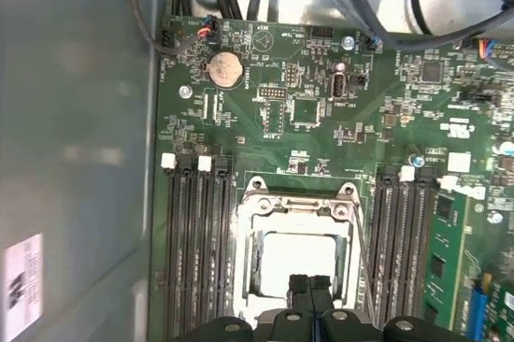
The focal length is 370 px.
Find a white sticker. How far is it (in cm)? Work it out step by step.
Pixel: (23, 288)
Edges: (23, 241), (23, 332)
Apparent size = 332 - 241 = 91 px
Actual size: about 3.0 cm
Depth = focal length * actual size / apparent size = 370 * 3.0 / 91 = 12.2 cm
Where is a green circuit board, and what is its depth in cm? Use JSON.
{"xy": [272, 140], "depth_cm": 22.4}
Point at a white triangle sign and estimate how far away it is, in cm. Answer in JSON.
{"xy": [260, 38], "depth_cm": 22.0}
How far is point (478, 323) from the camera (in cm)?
22.4
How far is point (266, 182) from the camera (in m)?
0.226
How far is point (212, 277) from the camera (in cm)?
23.0
